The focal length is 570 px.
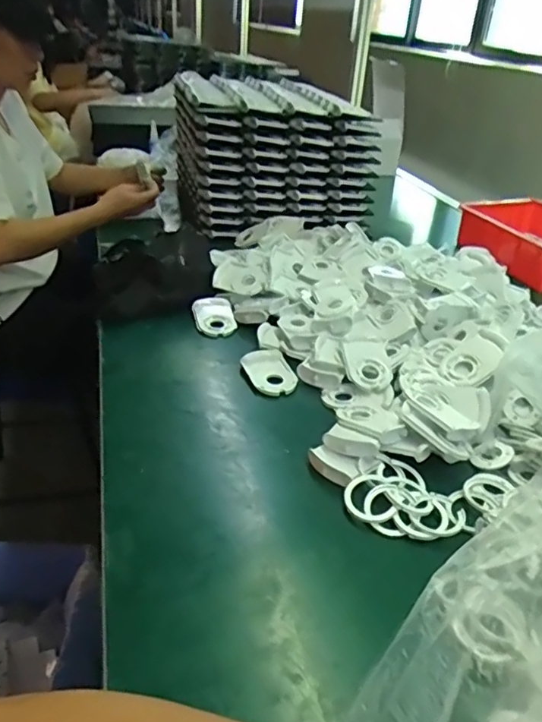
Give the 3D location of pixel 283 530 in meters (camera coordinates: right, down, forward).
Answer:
(0.012, 0.156, 0.523)

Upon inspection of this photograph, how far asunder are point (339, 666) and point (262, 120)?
0.987 m

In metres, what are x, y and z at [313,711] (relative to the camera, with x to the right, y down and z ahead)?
(0.028, 0.235, 0.376)

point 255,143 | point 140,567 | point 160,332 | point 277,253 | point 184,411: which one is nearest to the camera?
point 140,567

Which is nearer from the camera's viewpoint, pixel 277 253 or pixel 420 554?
pixel 420 554

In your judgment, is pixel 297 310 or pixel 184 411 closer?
pixel 184 411

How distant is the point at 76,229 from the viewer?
1.152 metres

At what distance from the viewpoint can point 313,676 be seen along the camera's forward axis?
1.307ft

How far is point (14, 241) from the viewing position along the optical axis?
1.093 metres

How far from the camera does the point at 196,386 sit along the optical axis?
70.7 cm

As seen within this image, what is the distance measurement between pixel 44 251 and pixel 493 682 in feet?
3.442

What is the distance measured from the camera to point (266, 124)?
44.26 inches

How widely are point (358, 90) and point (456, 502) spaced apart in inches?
84.26

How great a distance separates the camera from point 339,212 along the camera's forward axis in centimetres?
124.4

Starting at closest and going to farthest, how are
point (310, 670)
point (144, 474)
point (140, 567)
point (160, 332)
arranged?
point (310, 670)
point (140, 567)
point (144, 474)
point (160, 332)

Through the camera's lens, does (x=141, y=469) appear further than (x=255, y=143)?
No

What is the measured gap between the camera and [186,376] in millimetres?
715

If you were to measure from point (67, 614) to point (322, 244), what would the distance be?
897mm

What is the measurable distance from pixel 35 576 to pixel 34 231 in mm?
723

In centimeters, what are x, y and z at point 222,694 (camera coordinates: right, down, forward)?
(-3.4, 23.1, 39.0)

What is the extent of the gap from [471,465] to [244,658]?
0.328 metres

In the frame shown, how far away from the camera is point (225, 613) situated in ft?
1.445

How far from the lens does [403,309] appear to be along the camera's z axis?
0.838m
